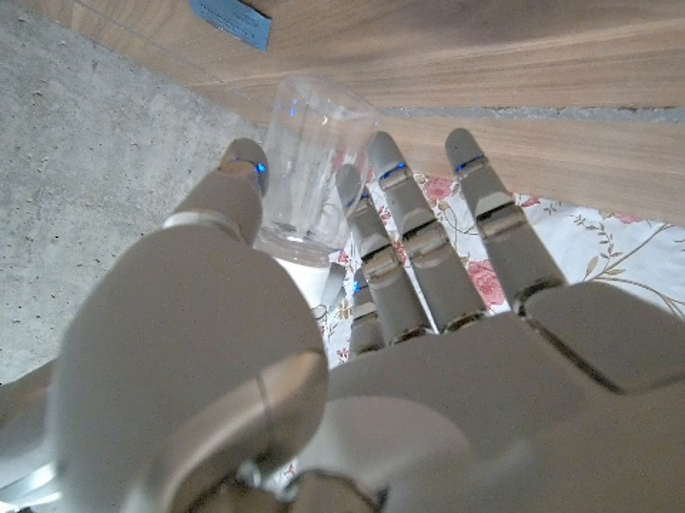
Input: Find the depth of the surface at (684, 151). Report lengths in metres. Digits only.
Output: 0.209
Input: Find the depth of the surface at (631, 66). Report lengths in metres. Digits only.
Output: 0.157
Input: Find the depth of the surface at (114, 97). Report lengths in metres. Digits only.
Output: 0.616
Input: Find the depth of the surface at (658, 262). Report lengths in metres. Digits only.
Output: 0.366
Input: Find the depth of the surface at (313, 49). Report lengths in metres. Digits only.
Output: 0.271
Input: Find the depth of the surface at (331, 180). Report lengths in metres. Digits only.
Output: 0.134
